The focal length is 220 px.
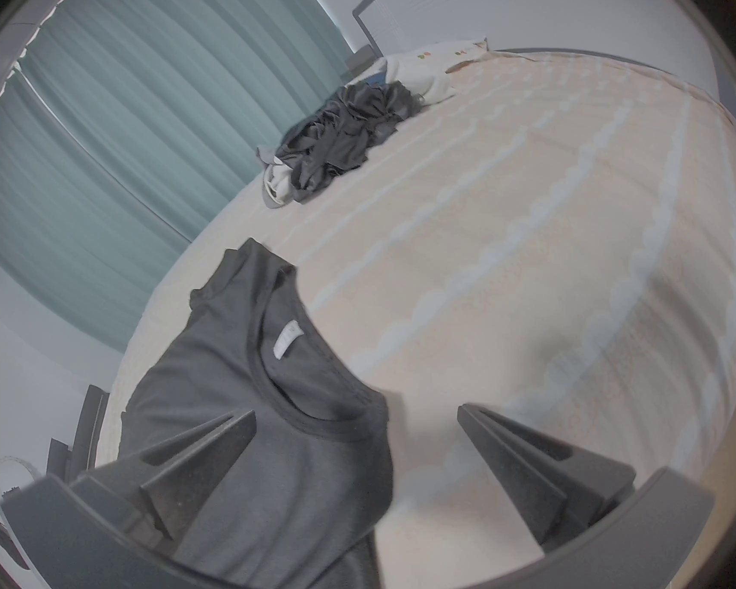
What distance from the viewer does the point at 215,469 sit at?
0.053 meters

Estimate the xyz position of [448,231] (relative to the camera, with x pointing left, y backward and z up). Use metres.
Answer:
(-0.062, -0.164, 0.048)

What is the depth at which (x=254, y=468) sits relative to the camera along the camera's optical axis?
0.122 metres

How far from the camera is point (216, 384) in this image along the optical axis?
19.3 cm

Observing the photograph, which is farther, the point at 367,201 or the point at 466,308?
the point at 367,201

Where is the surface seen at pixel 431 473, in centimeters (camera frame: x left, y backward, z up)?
(-3.1, -8.5, -8.3)

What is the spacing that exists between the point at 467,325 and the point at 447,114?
370 millimetres

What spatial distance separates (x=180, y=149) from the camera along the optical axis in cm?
95.7

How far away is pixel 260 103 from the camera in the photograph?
1.025m

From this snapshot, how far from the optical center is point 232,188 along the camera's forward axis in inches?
49.60

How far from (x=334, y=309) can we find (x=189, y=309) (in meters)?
0.414

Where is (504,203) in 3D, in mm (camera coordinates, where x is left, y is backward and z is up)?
(-106, -151, 70)

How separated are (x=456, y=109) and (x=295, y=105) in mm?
1371

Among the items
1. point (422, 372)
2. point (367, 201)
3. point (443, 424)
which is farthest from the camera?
point (367, 201)

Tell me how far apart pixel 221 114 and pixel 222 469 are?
5.562ft

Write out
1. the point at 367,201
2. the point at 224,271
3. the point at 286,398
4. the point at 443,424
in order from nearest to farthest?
the point at 443,424 → the point at 286,398 → the point at 367,201 → the point at 224,271

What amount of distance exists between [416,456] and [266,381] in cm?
12.8

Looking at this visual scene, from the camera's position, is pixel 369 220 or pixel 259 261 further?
pixel 259 261

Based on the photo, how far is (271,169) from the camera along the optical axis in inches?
14.93

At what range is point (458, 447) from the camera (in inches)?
3.41

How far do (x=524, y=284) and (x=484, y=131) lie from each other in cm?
22.9

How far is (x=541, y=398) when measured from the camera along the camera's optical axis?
0.265 ft

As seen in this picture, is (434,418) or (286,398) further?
(286,398)
